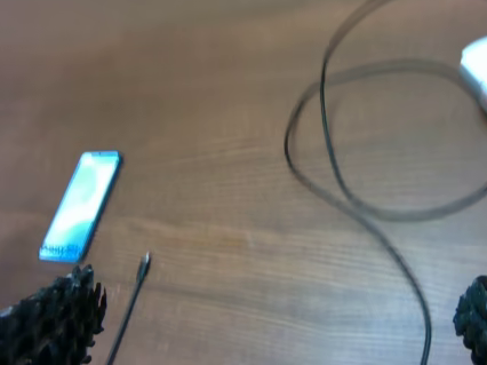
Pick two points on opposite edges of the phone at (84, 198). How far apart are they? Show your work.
Real size ≈ 16.1 cm
Edges: (58, 261), (104, 151)
Size in the image = √((104 - 58)² + (261 - 151)²) = 119 px
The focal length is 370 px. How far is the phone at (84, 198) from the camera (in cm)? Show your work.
Depth = focal length · real size / size in the image = 370 · 16.1 / 119 = 50.1 cm
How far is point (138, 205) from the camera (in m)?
0.49
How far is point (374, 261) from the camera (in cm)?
36.8
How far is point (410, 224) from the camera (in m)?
0.38
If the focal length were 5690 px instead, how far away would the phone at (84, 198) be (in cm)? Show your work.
Depth = focal length · real size / size in the image = 5690 · 16.1 / 119 = 769.8 cm
